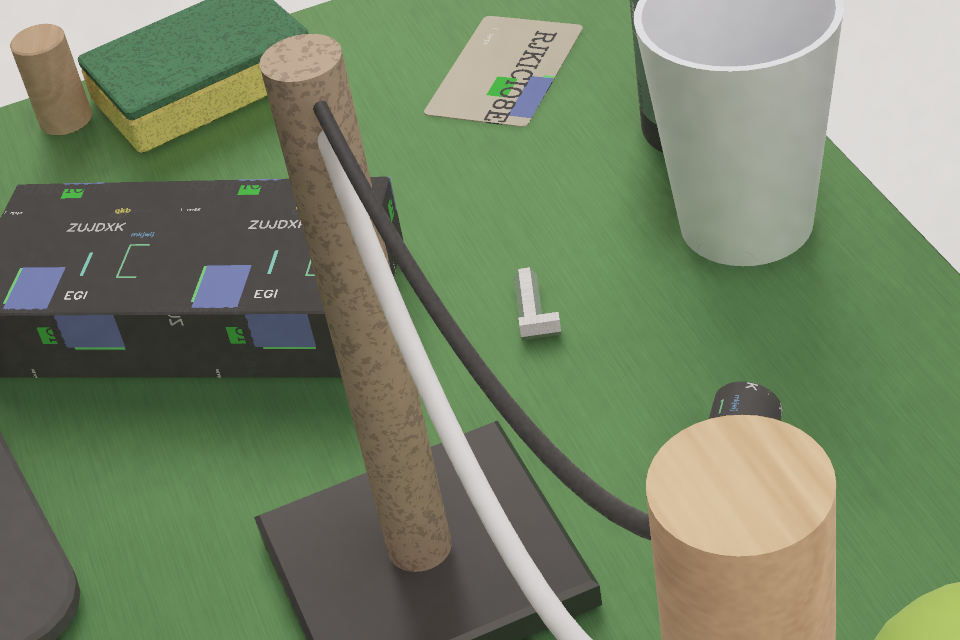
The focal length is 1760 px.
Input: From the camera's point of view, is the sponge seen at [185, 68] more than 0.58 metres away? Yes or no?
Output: yes
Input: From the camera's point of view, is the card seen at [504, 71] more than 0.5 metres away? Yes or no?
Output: yes
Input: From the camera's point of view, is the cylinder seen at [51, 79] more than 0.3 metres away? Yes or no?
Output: yes
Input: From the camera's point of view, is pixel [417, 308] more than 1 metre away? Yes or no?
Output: no
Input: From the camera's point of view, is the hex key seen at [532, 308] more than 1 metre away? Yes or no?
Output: no
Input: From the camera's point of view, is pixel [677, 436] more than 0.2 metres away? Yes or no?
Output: yes
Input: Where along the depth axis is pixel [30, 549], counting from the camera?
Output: 0.662 metres
